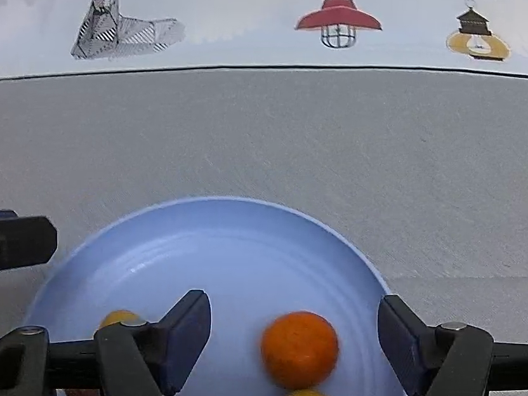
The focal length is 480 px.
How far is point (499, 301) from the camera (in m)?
0.250
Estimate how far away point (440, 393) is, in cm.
7.0
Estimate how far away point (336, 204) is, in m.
0.304
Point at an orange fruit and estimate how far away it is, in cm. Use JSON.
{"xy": [297, 343], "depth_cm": 21.1}
